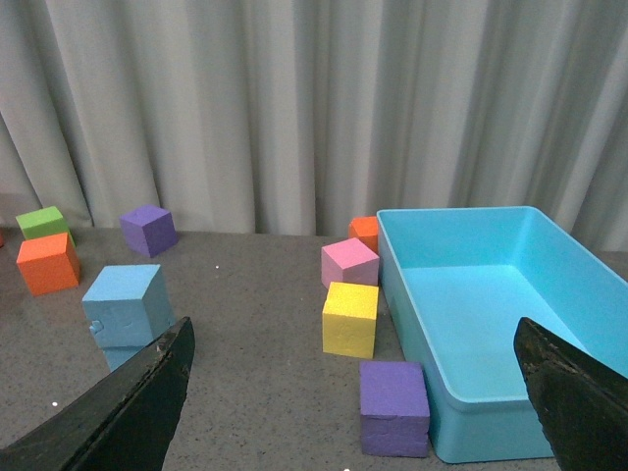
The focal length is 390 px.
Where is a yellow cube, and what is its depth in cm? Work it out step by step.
Pixel: (349, 311)
Endpoints: (345, 354), (352, 284)
Size in pixels = √((352 − 345)² + (354 − 284)²) = 70 px
True size ≈ 8.3 cm
Distance from the camera = focal length × true size ÷ size in pixels = 390 × 8.3 ÷ 70 = 46.2 cm
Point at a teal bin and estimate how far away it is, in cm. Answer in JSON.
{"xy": [465, 272], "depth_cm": 60.6}
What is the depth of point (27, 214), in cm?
65.9
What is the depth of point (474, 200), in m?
0.718
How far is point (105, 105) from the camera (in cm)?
60.4
